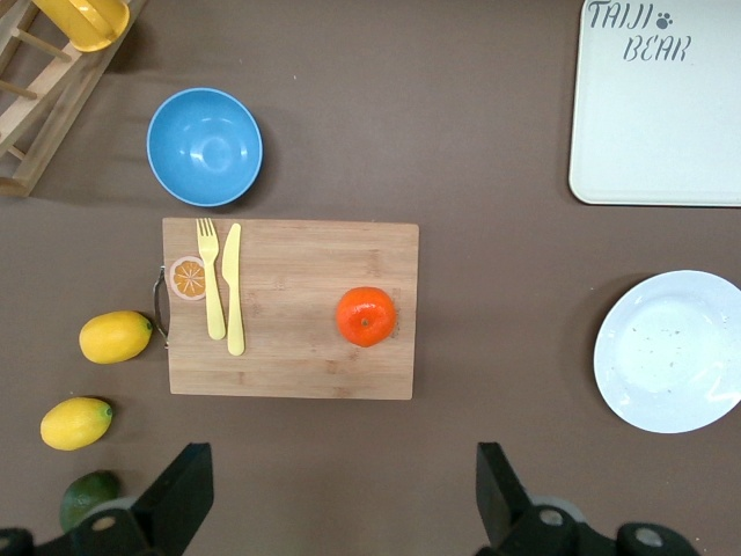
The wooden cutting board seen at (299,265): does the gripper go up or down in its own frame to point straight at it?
up
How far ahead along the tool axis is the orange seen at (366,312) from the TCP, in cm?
37.0cm
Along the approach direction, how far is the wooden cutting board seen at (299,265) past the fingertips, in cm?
42.2cm
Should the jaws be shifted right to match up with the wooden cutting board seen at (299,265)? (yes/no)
no
